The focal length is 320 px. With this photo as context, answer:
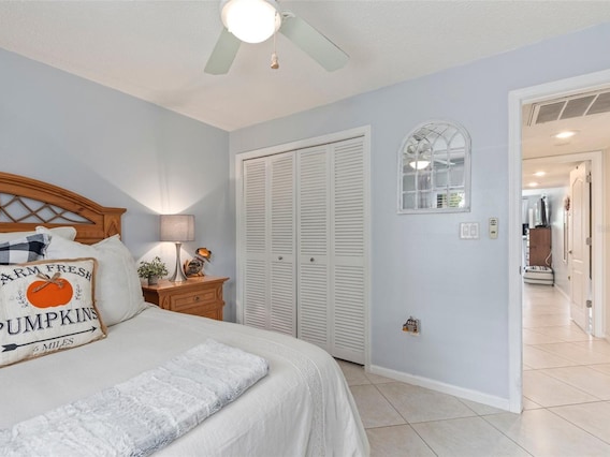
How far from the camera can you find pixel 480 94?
2263 mm

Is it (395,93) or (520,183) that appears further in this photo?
(395,93)

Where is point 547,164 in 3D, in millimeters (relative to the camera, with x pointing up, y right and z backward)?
(854, 3228, -4415)

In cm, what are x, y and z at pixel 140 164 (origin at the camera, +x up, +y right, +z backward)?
(55, -143, -270)

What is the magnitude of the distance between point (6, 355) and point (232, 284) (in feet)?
8.24

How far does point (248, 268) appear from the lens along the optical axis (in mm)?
3535

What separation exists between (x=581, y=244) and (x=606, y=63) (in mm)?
2950

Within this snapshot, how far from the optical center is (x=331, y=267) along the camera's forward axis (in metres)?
2.96

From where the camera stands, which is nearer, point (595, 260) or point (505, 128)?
point (505, 128)

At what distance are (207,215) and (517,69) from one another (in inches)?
112

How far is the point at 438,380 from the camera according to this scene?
2411mm

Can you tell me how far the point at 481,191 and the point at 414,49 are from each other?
1.05 m

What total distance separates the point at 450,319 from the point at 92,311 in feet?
7.41

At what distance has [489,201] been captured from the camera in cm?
224

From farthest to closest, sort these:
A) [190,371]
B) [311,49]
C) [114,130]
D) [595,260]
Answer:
[595,260], [114,130], [311,49], [190,371]

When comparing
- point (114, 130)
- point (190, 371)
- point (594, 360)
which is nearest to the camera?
point (190, 371)

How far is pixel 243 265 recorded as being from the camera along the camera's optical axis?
3.57 meters

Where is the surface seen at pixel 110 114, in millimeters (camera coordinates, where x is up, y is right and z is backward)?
(913, -1561, -2487)

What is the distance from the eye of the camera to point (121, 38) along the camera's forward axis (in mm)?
1911

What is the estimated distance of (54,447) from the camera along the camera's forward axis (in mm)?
658

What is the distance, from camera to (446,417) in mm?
2071

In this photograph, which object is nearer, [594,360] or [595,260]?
[594,360]

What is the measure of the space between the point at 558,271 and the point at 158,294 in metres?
7.78
